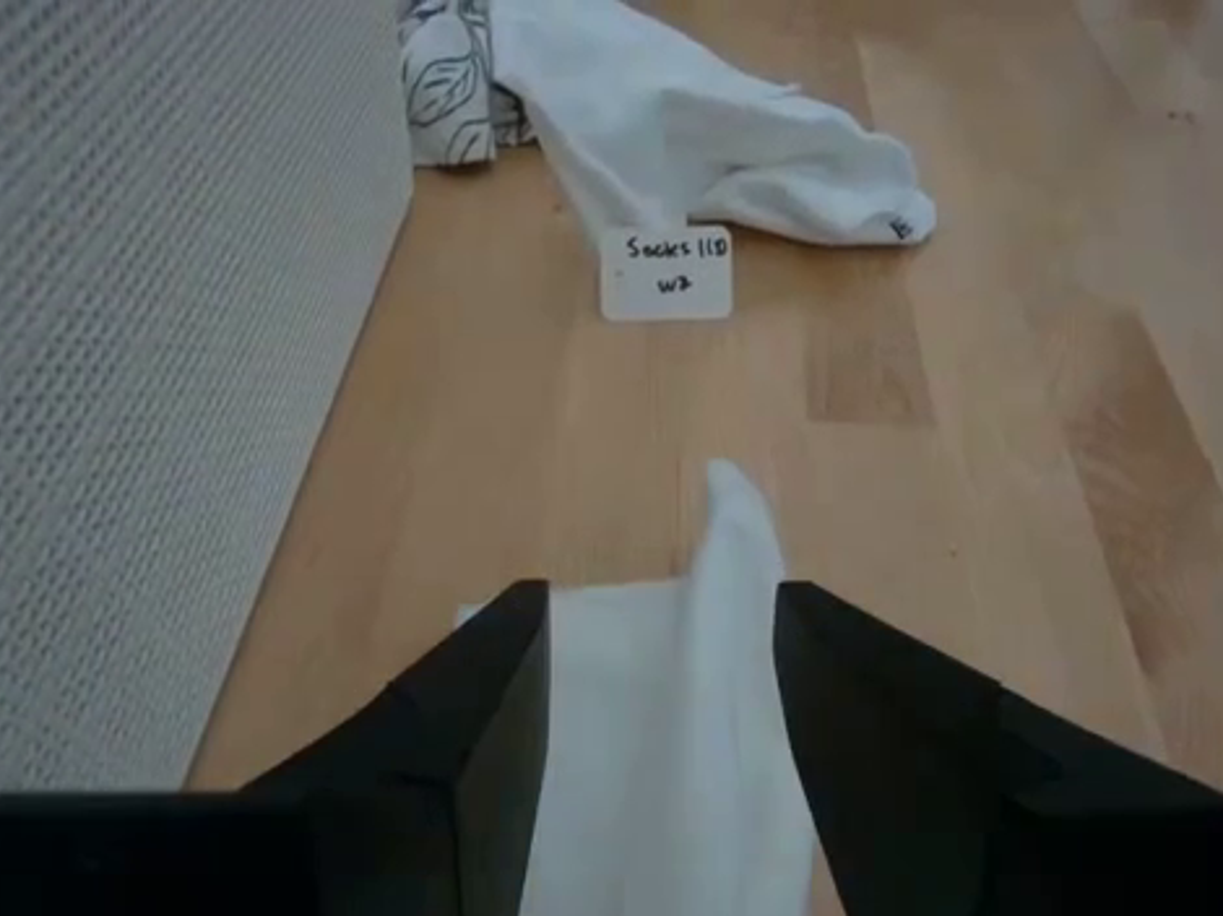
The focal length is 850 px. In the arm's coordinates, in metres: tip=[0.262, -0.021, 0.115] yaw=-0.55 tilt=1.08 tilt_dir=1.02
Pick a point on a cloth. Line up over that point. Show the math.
Cloth: at (672, 844)
Where the gripper would land: (637, 863)
Error right in the picture: about 0.008 m
Error up in the picture: about 0.006 m
Picture right, in the arm's axes = (cos(yaw), sin(yaw)) = (cos(-0.55), sin(-0.55)) = (0.853, -0.523)
Picture up, in the arm's axes = (-sin(yaw), cos(yaw)) = (0.523, 0.853)
Move = error right * picture right + error up * picture up = 0.008 * (0.853, -0.523) + 0.006 * (0.523, 0.853) = (0.010, 0.001) m
New position = tip + move = (0.262, -0.021) + (0.010, 0.001) = (0.272, -0.020) m
Length of the move = sqrt(0.010^2 + 0.001^2) = 0.010 m
Lined up to begin with (within 0.02 m)? 0.010 < 0.02, so yes
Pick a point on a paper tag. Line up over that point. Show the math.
Paper tag: at (667, 269)
Where the gripper would land: (637, 863)
Error right in the picture: about 0.019 m
Error up in the picture: about 0.212 m
Picture right, in the arm's axes = (cos(yaw), sin(yaw)) = (cos(-0.55), sin(-0.55)) = (0.853, -0.523)
Picture up, in the arm's axes = (-sin(yaw), cos(yaw)) = (0.523, 0.853)
Move = error right * picture right + error up * picture up = 0.019 * (0.853, -0.523) + 0.212 * (0.523, 0.853) = (0.127, 0.171) m
New position = tip + move = (0.262, -0.021) + (0.127, 0.171) = (0.389, 0.150) m
Length of the move = sqrt(0.127^2 + 0.171^2) = 0.213 m
Lined up to begin with (within 0.02 m)? 0.213 >= 0.02, so no
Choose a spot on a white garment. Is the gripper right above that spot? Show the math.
White garment: at (683, 141)
Where the gripper would land: (637, 863)
Error right in the picture: about 0.026 m
Error up in the picture: about 0.258 m
Picture right, in the arm's axes = (cos(yaw), sin(yaw)) = (cos(-0.55), sin(-0.55)) = (0.853, -0.523)
Picture up, in the arm's axes = (-sin(yaw), cos(yaw)) = (0.523, 0.853)
Move = error right * picture right + error up * picture up = 0.026 * (0.853, -0.523) + 0.258 * (0.523, 0.853) = (0.157, 0.206) m
New position = tip + move = (0.262, -0.021) + (0.157, 0.206) = (0.419, 0.185) m
Length of the move = sqrt(0.157^2 + 0.206^2) = 0.259 m
Lined up (within 0.02 m)? 0.259 >= 0.02, so no
